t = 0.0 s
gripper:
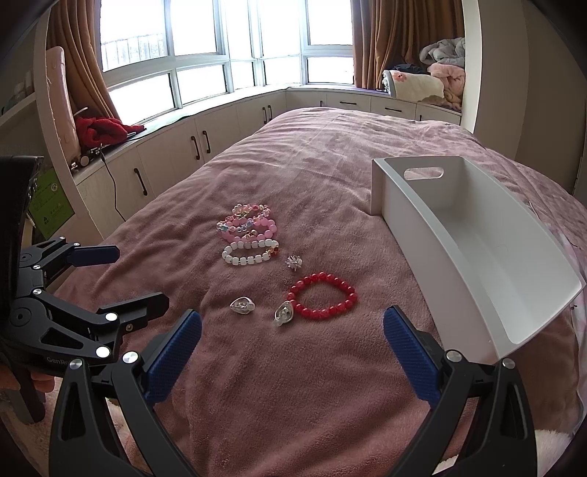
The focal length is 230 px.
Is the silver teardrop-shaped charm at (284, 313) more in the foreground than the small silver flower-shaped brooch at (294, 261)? yep
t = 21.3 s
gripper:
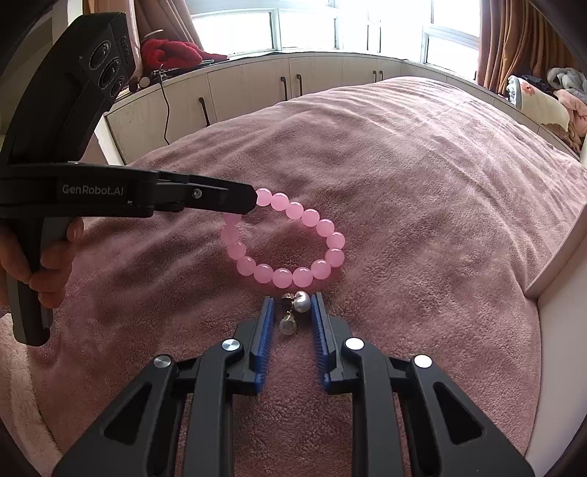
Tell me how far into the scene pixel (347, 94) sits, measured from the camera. 32.0 cm
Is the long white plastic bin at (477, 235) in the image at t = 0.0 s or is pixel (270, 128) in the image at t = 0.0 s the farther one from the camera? pixel (270, 128) in the image at t = 0.0 s
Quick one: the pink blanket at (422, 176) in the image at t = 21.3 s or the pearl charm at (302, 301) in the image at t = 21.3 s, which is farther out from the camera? the pink blanket
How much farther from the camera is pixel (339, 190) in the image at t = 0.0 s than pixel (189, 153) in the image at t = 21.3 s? 16.1 cm
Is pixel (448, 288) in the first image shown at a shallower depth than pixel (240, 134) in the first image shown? yep
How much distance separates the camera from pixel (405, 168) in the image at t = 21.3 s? 17.9 cm
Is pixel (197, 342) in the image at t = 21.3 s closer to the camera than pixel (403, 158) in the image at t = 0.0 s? yep
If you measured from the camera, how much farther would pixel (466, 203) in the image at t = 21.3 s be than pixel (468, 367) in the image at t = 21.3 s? 7.0 cm
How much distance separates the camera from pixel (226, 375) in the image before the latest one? 18.3 cm
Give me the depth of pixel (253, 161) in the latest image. 19.7 cm
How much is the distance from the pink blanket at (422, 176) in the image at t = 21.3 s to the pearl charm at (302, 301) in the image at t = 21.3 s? 15.3 cm
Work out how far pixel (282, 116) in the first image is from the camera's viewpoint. 78.8 cm
